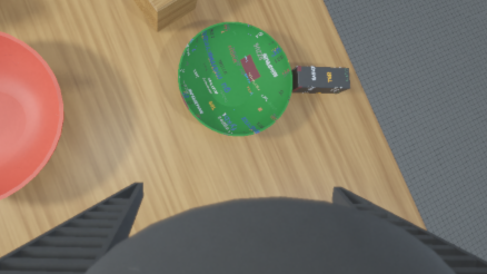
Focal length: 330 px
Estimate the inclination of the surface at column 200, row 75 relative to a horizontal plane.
31 deg
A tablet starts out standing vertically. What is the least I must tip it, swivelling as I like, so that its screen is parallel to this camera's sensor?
74 deg
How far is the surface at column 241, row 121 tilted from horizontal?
37 deg
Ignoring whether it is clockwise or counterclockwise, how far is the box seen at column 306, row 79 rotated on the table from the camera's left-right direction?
2 deg
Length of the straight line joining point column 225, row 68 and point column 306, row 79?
3 inches
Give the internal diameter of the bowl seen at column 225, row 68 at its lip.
4 inches
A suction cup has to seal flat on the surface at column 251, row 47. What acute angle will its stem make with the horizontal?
53 deg
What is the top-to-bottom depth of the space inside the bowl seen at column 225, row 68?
1 inch
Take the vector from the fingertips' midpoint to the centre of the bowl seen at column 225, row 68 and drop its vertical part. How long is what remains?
4 inches
